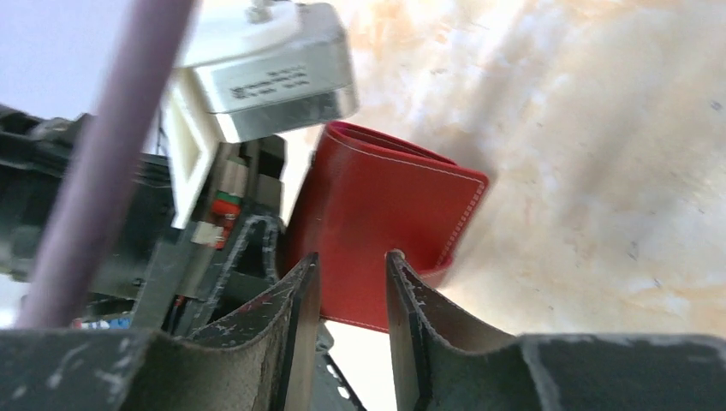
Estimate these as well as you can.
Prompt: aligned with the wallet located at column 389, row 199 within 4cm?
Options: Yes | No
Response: Yes

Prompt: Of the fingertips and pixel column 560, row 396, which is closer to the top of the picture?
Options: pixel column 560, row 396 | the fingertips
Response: the fingertips

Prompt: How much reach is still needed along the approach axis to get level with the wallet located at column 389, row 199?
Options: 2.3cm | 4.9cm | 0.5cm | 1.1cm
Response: 2.3cm

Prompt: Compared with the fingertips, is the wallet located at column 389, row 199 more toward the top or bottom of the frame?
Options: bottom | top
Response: top

